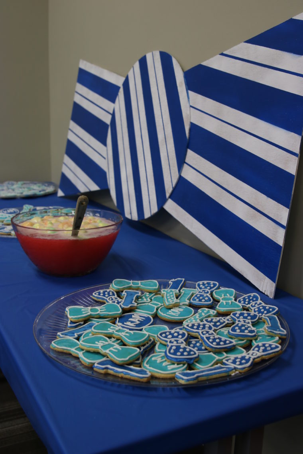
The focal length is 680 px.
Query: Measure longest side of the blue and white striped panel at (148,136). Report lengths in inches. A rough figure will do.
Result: 17 inches
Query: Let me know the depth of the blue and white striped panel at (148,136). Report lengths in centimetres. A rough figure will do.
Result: 174 centimetres
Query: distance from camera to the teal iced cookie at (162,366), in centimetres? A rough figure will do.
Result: 100 centimetres
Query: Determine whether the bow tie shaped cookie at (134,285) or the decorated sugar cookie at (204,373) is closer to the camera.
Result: the decorated sugar cookie
